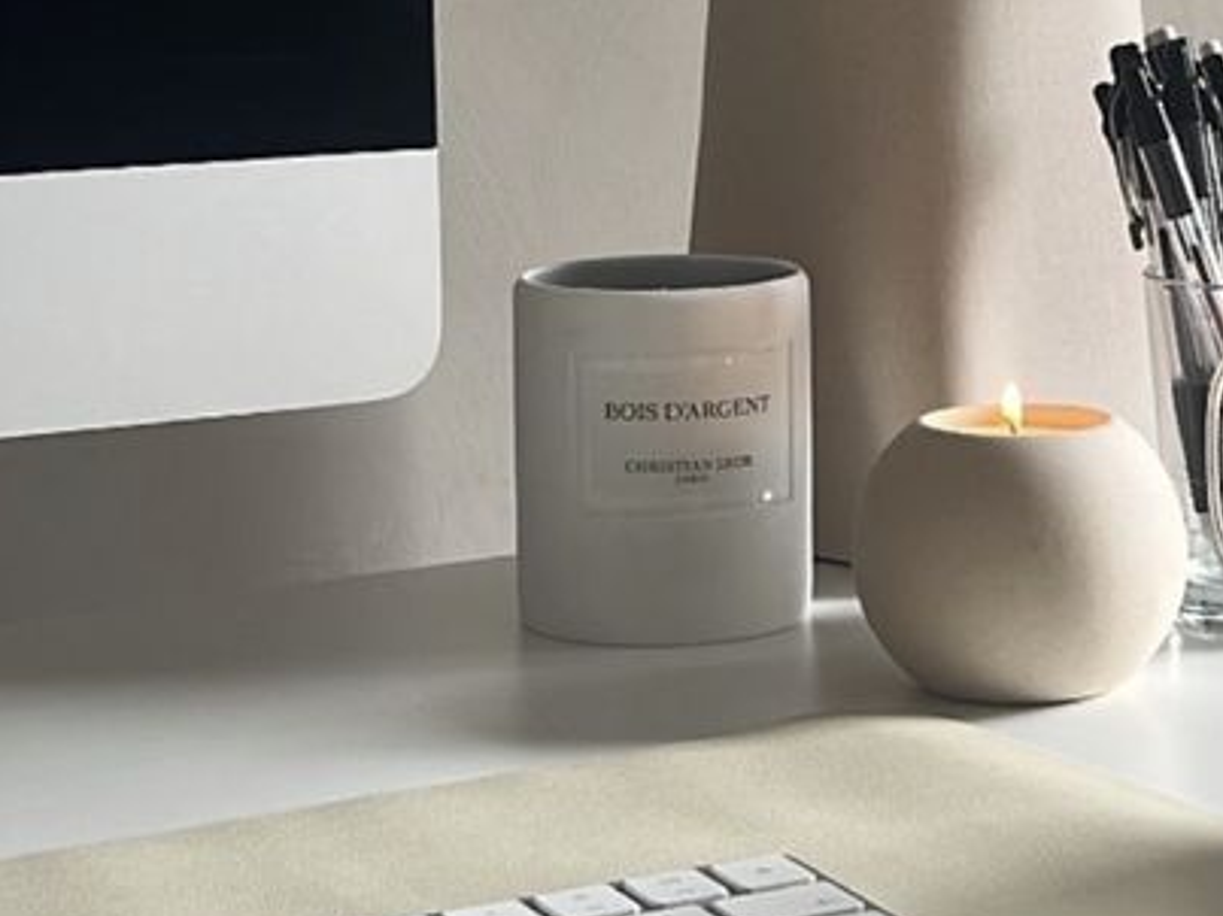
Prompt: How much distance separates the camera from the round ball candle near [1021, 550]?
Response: 1.40 meters

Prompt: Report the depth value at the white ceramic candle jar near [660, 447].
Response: 1.47 meters

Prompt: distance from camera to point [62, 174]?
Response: 1.39 meters

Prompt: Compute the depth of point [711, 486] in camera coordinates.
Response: 1.48 meters

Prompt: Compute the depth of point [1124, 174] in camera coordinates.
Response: 1.55 meters

